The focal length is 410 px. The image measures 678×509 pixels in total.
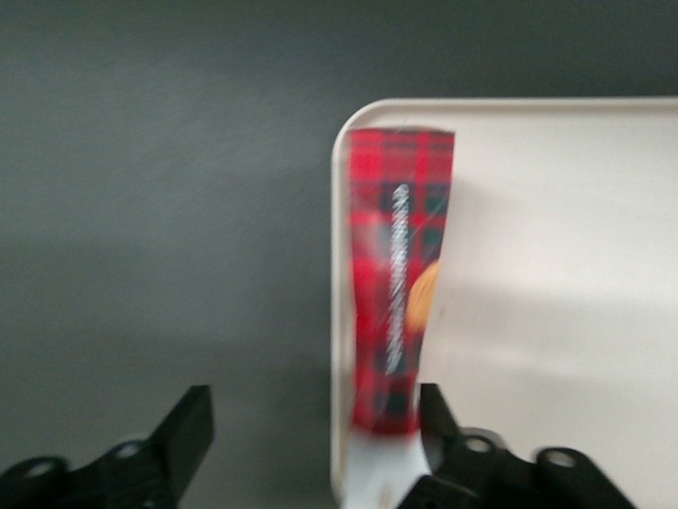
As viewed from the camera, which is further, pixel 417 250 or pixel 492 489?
pixel 417 250

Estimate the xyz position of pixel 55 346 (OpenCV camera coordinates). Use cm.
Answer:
(-19.5, 5.9, 27.8)

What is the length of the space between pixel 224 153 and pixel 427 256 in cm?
15.8

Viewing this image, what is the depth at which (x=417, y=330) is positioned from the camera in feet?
0.576

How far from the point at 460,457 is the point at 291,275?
7.11 inches

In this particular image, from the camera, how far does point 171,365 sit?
27.7cm

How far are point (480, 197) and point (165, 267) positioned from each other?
0.206m

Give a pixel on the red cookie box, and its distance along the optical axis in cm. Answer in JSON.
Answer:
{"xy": [397, 276], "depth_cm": 17.0}

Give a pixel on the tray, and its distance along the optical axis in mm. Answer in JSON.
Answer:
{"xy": [560, 265], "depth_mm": 252}

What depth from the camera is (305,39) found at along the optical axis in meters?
0.252

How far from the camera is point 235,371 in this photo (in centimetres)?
27.5

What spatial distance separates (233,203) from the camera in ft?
0.867

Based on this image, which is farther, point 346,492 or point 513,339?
point 513,339

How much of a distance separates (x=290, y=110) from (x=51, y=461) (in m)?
0.215

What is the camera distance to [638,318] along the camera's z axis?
25.2cm

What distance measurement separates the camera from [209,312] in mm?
272

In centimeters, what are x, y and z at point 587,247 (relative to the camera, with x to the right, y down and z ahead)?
(15.1, -0.8, 25.1)

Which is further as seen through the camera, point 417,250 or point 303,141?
point 303,141

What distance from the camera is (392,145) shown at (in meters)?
0.164
